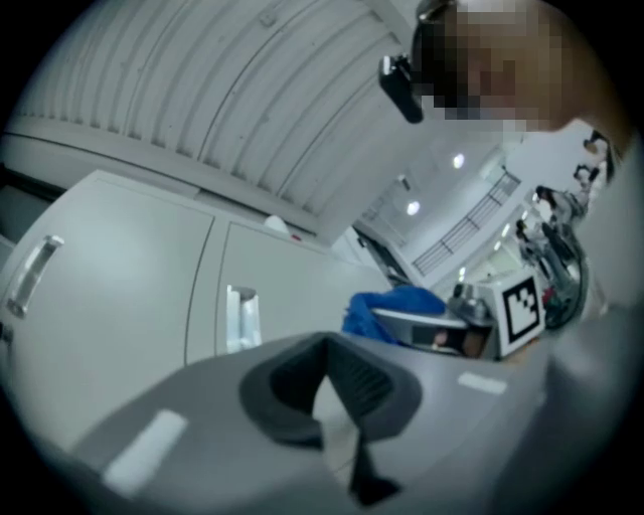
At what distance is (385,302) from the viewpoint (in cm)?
16.3

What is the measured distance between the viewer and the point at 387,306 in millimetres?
161

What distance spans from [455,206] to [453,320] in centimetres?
651.5

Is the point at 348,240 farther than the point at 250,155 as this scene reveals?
Yes

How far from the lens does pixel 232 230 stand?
0.856 ft

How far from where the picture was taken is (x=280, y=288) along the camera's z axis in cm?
25.1

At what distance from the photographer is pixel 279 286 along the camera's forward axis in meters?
0.25

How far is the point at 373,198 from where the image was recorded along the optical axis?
4.299 feet

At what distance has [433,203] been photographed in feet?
14.76

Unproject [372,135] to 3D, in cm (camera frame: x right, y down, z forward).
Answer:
(44.8, -110.2, 111.1)

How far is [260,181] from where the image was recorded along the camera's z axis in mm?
1178

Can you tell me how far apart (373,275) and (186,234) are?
588 millimetres

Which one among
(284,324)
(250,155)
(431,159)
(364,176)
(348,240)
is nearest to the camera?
(284,324)

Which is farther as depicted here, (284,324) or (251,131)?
(251,131)

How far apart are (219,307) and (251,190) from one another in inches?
48.00

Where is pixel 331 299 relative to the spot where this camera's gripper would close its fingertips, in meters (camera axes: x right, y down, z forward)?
(0.011, 0.037, 0.211)

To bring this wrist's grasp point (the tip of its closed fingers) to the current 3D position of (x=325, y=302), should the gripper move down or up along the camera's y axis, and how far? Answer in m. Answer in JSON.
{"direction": "down", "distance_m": 0.038}

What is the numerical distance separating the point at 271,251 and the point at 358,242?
228.6 centimetres

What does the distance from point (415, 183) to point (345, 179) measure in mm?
3782

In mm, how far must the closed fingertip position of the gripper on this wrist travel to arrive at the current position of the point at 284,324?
128

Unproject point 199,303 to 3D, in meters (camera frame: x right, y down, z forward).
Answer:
(-0.148, 0.055, 0.149)

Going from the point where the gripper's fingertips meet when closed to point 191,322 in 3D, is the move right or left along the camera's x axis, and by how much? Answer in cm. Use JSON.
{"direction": "left", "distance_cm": 15.4}

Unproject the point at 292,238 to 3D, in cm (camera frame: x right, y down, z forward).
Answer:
(-7.7, -4.7, 37.6)

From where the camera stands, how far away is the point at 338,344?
0.09m

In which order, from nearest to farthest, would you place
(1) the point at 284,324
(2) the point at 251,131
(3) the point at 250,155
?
(1) the point at 284,324
(2) the point at 251,131
(3) the point at 250,155

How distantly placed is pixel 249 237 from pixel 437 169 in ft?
17.97
